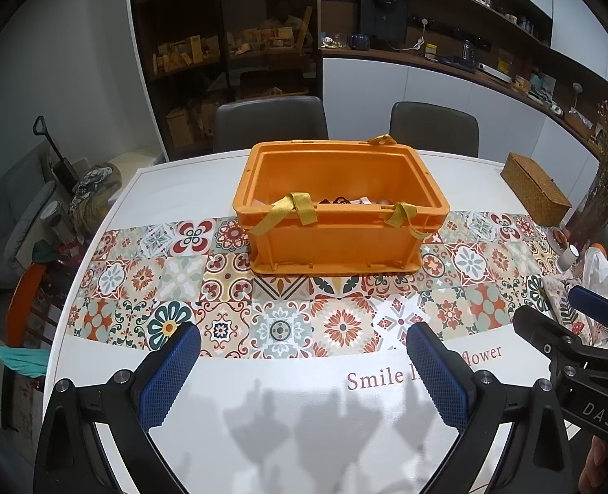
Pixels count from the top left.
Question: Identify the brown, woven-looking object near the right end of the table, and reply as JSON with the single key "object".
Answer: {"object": "woven box"}

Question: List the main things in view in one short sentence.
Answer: In view are a table with a patterned runner, a plastic bin, two chairs, a woven box, shelves, a kitchen counter and black gripper arms with blue pads.

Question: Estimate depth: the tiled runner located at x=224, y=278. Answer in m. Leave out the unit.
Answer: 0.415

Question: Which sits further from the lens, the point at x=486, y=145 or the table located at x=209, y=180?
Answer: point at x=486, y=145

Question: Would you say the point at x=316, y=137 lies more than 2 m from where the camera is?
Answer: No

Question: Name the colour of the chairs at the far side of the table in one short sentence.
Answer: The chairs at the far side of the table are dark grey.

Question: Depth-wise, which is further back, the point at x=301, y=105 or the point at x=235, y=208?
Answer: point at x=301, y=105

